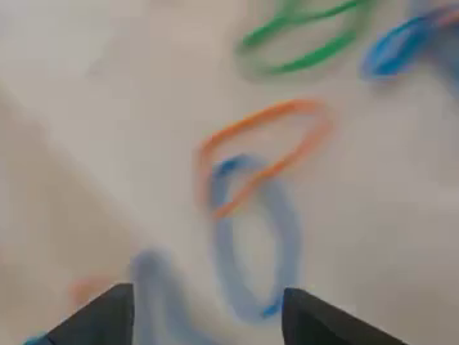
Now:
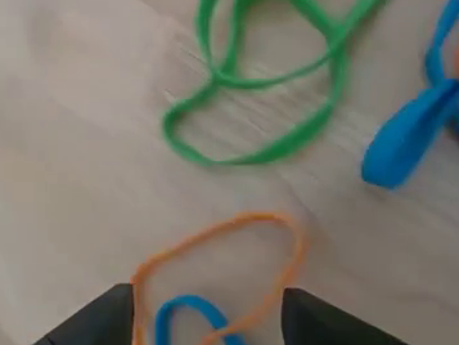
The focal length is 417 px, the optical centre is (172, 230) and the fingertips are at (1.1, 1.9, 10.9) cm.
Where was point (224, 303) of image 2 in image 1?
[264, 158]
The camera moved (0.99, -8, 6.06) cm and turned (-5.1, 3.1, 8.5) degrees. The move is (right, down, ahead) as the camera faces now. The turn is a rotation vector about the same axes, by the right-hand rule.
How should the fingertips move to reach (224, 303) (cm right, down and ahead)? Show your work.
In image 1: (264, 158)
Lens distortion: small
Corrected for the turn = (264, 158) rotated by (5.1, -3.1, -8.5) degrees = (228, 109)
Shift in y = 109 - 303 = -194 px
Pixels from centre = 109 - 230 = -121 px
Depth = (focal length * move down - pixels from centre * move ahead) / shift = (417 * (-8) - (-121) * 6.06) / (-194) = (-3336 - (-733.26)) / (-194) = -2602.74 / (-194) = 13.4 cm
Right of the camera = (x - centre x) * depth / focal length = (224 - 172) * 13.4 / 417 = 1.7 cm
Down from the camera = (y - centre y) * depth / focal length = (303 - 230) * 13.4 / 417 = 2.3 cm
Offset = (right, down, depth) - fingertips = (1.7, 2.3, 13.4) - (1.1, 1.9, 10.9) = (0.6, 0.4, 2.5) cm
Between the fingers? no
